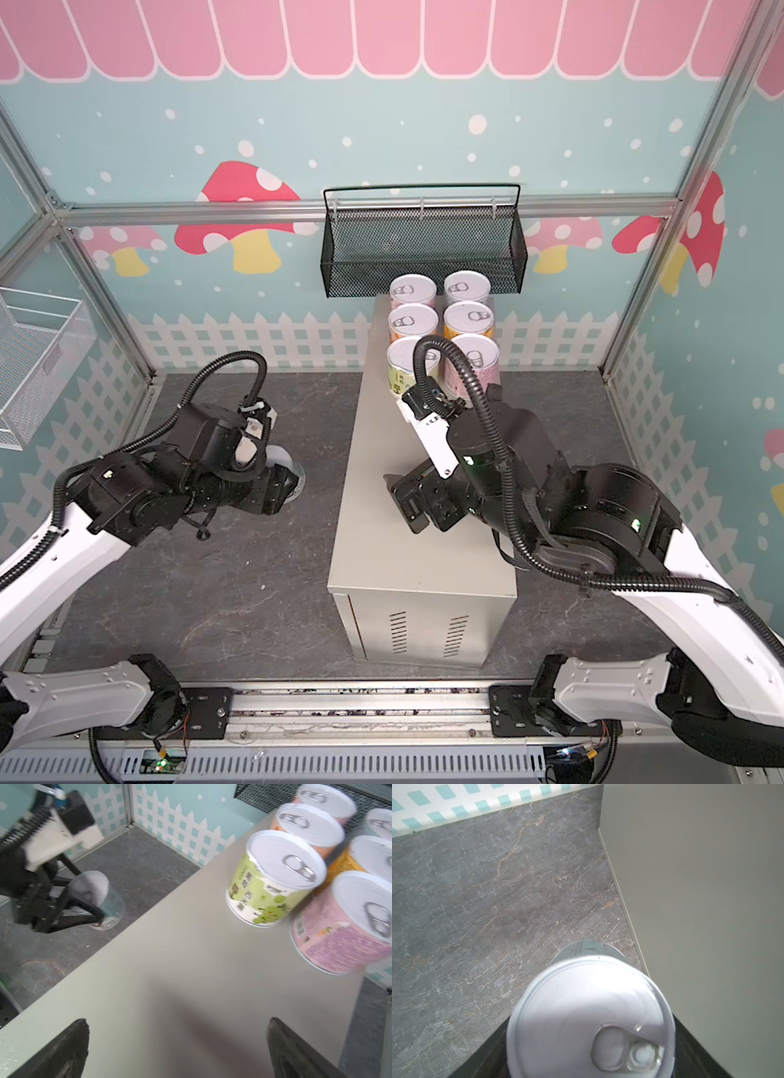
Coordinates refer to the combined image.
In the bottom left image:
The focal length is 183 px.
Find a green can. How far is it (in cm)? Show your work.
Location: (268, 884)
Opposite edges: (245, 849), (296, 905)
Apparent size = √((296 − 245)² + (905 − 849)²) = 76 px
Physical size ≈ 6.9 cm
Distance = focal length × physical size / apparent size = 183 × 6.9 / 76 = 16.6 cm
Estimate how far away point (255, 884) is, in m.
0.170
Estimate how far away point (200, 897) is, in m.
0.217
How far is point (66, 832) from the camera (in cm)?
19.9
